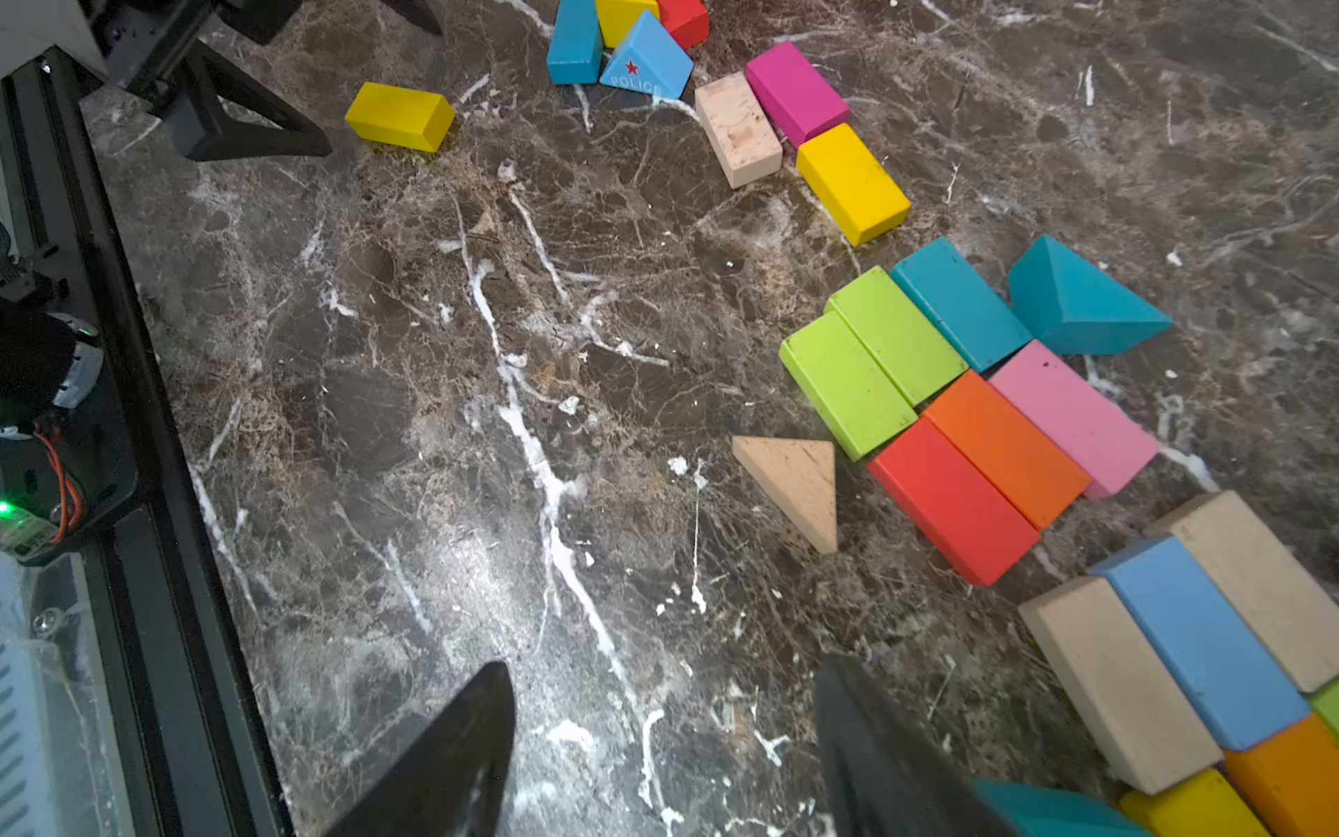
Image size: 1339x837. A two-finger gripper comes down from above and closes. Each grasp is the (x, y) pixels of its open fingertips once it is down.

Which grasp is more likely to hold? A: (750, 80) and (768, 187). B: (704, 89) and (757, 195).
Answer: B

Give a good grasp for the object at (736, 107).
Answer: [[690, 89], [766, 200]]

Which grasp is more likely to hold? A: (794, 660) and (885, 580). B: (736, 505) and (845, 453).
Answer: B

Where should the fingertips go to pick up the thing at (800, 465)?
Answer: [[755, 521], [838, 439]]

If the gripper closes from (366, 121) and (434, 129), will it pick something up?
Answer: No

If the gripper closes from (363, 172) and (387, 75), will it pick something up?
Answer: Yes

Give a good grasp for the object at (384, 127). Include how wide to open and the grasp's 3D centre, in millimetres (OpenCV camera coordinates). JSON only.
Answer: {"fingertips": [[396, 165], [438, 91]], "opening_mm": 59, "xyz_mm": [-162, -173, 303]}

